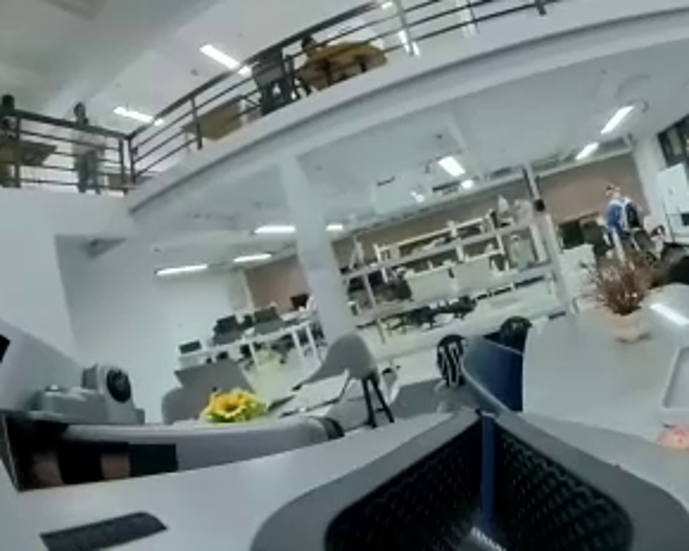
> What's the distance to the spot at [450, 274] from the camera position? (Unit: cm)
298.7 cm
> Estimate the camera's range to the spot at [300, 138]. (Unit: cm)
333.2 cm
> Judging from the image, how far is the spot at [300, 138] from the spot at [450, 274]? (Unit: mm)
1858 mm
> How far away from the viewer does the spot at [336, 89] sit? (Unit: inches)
118.4 in
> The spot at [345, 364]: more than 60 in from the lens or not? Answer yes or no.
yes
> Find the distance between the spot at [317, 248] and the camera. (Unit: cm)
333.6 cm
